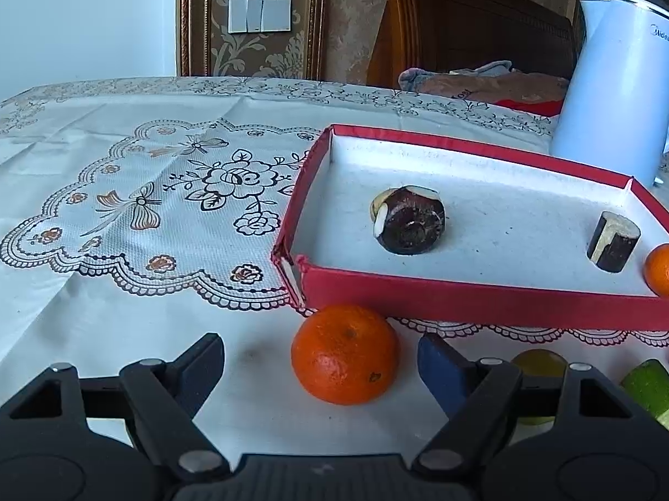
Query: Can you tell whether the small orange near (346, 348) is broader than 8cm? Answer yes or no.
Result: No
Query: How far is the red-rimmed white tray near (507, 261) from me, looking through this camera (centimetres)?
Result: 25cm
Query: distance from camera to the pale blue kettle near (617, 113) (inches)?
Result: 14in
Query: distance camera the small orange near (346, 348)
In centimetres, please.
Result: 15cm
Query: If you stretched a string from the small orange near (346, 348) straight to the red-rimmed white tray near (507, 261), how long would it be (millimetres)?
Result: 154mm
